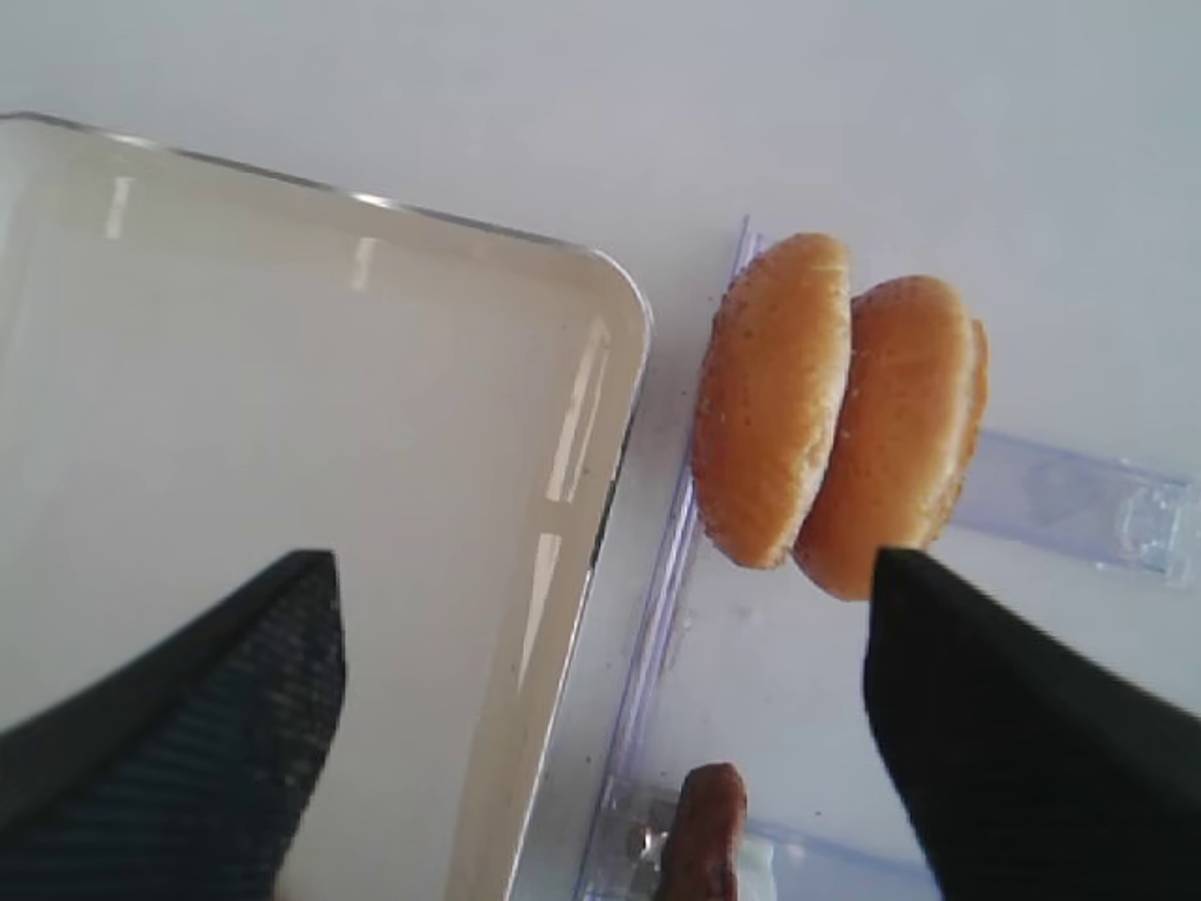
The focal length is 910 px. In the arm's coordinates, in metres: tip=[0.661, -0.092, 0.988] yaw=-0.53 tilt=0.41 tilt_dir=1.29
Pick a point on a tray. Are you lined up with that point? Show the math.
Tray: at (259, 365)
Going straight down, the gripper lands at: (658, 504)
Offset right in the image ≈ -0.143 m
Offset up in the image ≈ 0.048 m
Image right, in the arm's axes = (cos(yaw), sin(yaw)) = (cos(-0.53), sin(-0.53)) = (0.863, -0.506)
Image up, in the arm's axes = (-sin(yaw), cos(yaw)) = (0.506, 0.863)
Move = offset right × image right + offset up × image up = -0.143 × (0.863, -0.506) + 0.048 × (0.506, 0.863) = (-0.099, 0.114) m
New position = tip + move = (0.661, -0.092) + (-0.099, 0.114) = (0.562, 0.022) m
Distance to move = √((-0.099)² + 0.114²) = 0.151 m
Lined up (within 0.02 m)? 0.151 ≥ 0.02, so no
